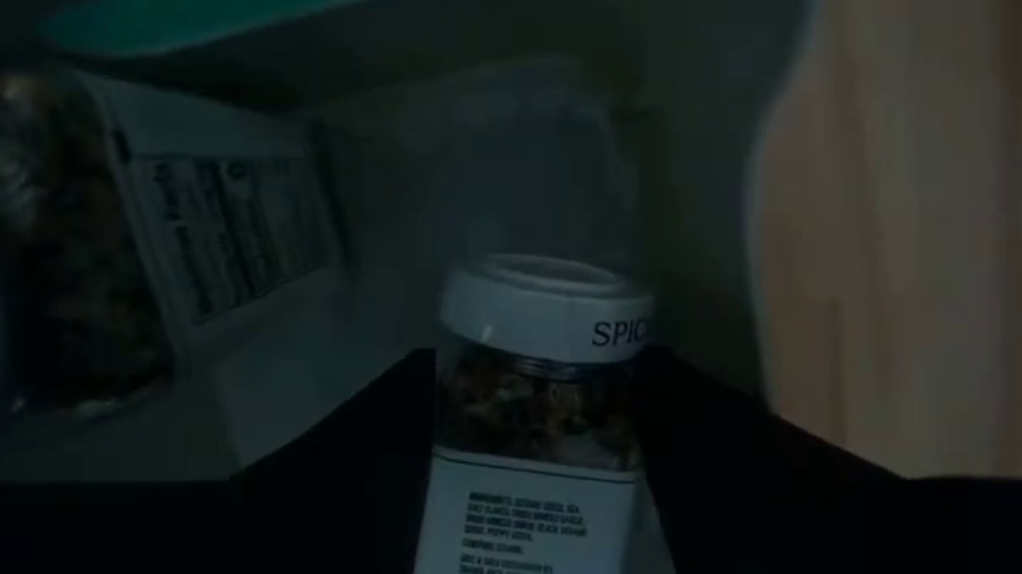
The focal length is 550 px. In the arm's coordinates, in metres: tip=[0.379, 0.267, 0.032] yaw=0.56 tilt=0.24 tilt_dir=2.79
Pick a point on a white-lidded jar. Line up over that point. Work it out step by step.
White-lidded jar: pixel (539, 396)
Going straight down, the gripper lands at: (539, 371)
Gap right in the image ≈ 0.002 m
Gap up in the image ≈ 0.003 m
Image right, in the arm's axes = (cos(yaw), sin(yaw)) = (cos(0.56), sin(0.56)) = (0.847, 0.531)
Image up, in the arm's axes = (-sin(yaw), cos(yaw)) = (-0.531, 0.847)
Move = gap right × image right + gap up × image up = 0.002 × (0.847, 0.531) + 0.003 × (-0.531, 0.847) = (0.000, 0.004) m
Goal = tip + move = (0.379, 0.267) + (0.000, 0.004) = (0.379, 0.271) m
Distance to move = √(0.000² + 0.004²) = 0.004 m
Lined up before the move (within 0.02 m)? 0.004 < 0.02, so yes
